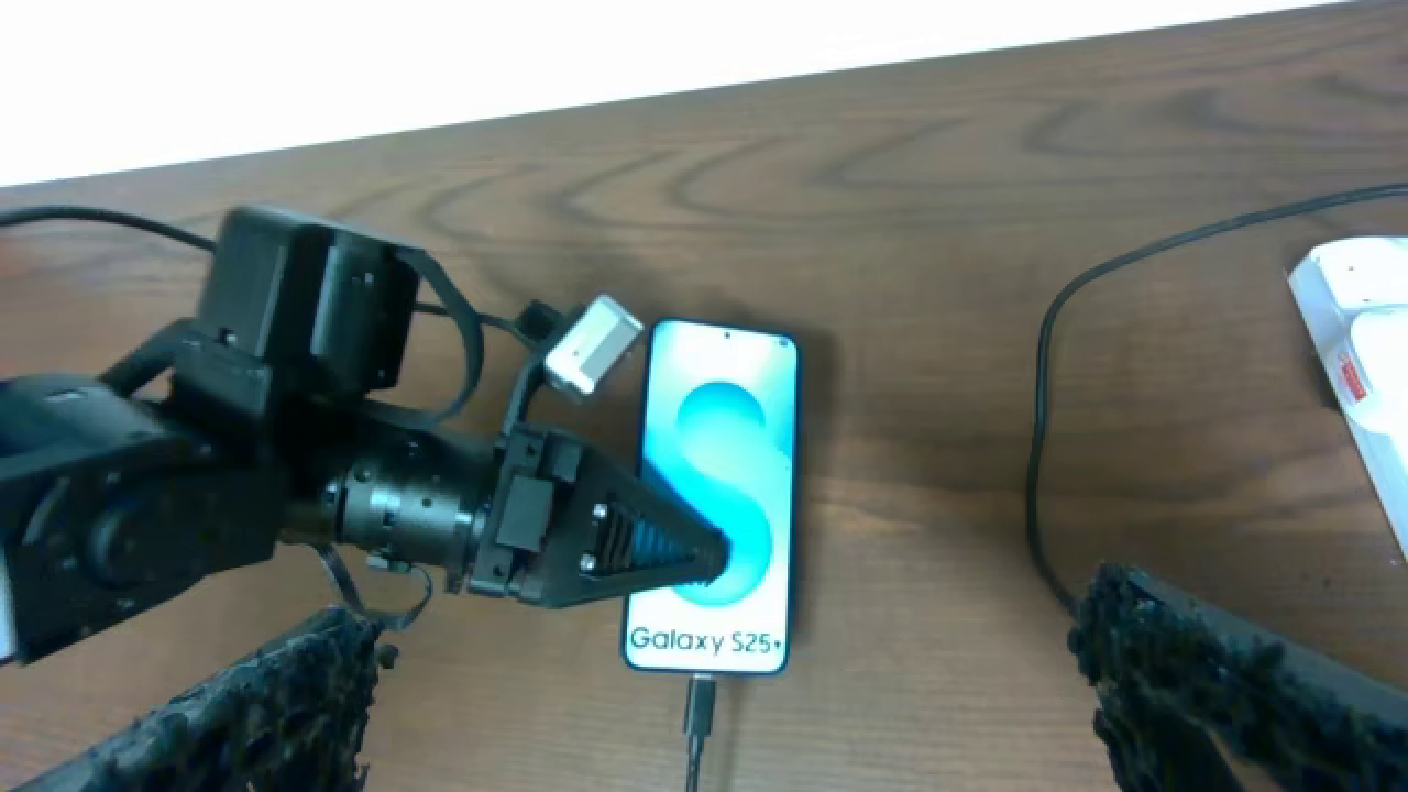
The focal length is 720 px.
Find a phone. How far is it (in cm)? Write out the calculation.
Position in the image: (720, 370)
Endpoints: (705, 669), (717, 326)
Apparent size = sqrt((717 - 705)^2 + (669 - 326)^2) = 343 px
Actual size: about 16.1 cm
Depth = focal length * actual size / apparent size = 720 * 16.1 / 343 = 33.8 cm
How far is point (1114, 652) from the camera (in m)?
0.086
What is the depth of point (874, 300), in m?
0.435
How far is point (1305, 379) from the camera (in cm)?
35.7
